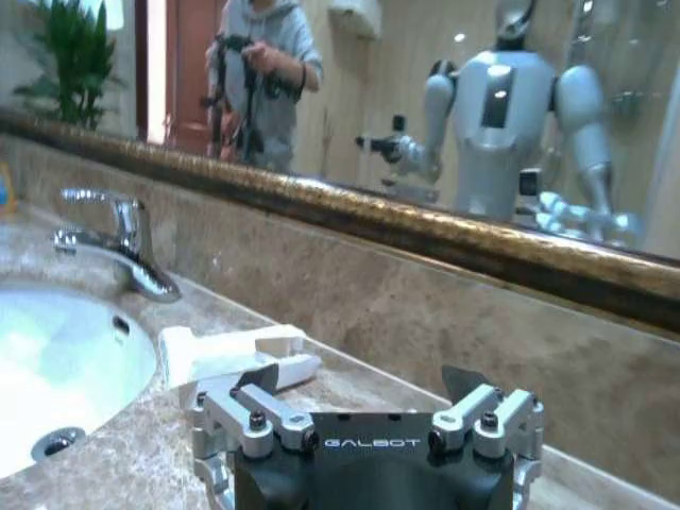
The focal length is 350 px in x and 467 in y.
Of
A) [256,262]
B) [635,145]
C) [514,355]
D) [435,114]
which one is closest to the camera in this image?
[514,355]

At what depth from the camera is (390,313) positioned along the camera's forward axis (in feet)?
1.479

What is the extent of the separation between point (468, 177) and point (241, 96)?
0.967m

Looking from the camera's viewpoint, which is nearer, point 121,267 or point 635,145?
point 121,267

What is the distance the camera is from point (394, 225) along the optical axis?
43.5cm

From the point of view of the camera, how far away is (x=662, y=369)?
12.74 inches

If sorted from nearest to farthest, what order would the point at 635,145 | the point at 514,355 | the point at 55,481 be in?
the point at 55,481, the point at 514,355, the point at 635,145

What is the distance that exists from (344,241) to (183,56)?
1964 millimetres

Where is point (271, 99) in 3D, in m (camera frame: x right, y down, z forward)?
(-0.293, -0.514, 1.457)

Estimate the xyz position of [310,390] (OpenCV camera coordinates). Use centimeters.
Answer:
(-3.7, 11.7, 41.9)

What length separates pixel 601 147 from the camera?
0.901 m

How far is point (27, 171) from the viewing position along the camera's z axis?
887 millimetres

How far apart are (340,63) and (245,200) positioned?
1830mm

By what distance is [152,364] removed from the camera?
1.423 feet

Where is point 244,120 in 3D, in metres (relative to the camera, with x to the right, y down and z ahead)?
(-0.402, -0.444, 1.447)

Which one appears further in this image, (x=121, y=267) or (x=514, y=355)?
(x=121, y=267)

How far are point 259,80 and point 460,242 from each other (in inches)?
49.91

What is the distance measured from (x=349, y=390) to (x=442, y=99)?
910mm

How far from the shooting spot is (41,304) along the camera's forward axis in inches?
21.56

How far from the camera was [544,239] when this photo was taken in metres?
0.359

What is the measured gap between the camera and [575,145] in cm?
93.1

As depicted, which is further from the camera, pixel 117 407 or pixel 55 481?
pixel 117 407

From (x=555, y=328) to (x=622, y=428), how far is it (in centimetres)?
9.1
